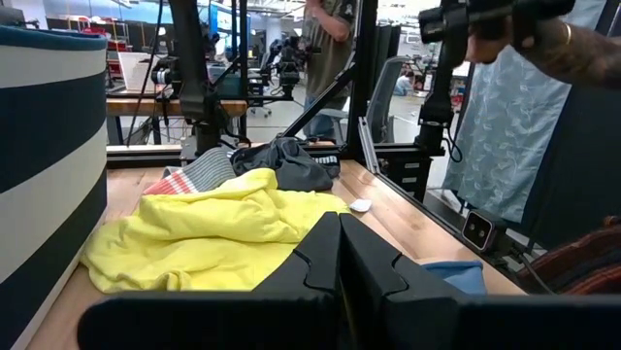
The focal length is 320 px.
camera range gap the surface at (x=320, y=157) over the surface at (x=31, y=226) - 58.3 cm
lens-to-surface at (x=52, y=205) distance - 29.7 cm
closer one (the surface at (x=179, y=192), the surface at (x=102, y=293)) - The surface at (x=102, y=293)
